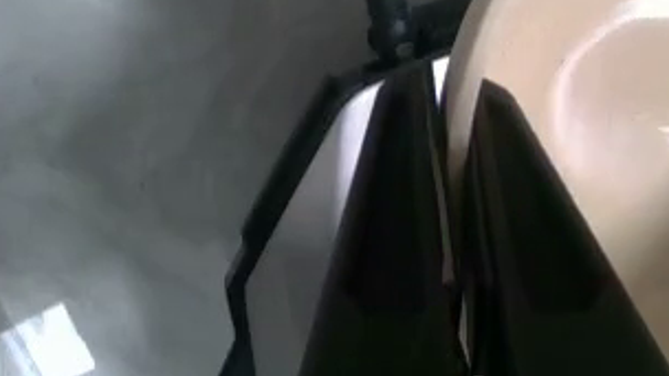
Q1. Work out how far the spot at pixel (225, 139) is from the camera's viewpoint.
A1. It's about 66.4 cm away.

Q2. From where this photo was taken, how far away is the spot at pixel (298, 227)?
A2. About 44.6 cm from the camera.

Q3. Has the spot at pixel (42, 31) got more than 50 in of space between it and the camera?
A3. No.

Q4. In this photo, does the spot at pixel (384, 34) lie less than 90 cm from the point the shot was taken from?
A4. Yes.

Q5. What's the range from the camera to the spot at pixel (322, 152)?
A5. Around 43.4 cm.

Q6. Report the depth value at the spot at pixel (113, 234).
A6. Estimated at 68.0 cm.

